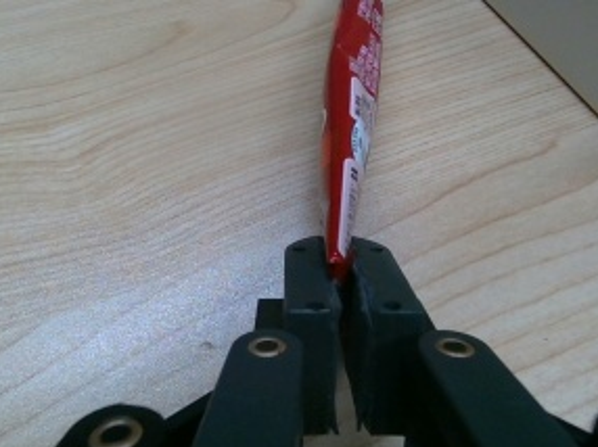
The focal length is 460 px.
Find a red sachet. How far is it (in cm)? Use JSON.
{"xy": [352, 115], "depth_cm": 9.9}
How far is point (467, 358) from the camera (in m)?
0.068
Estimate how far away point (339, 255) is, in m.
0.089
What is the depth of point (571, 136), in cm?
14.4
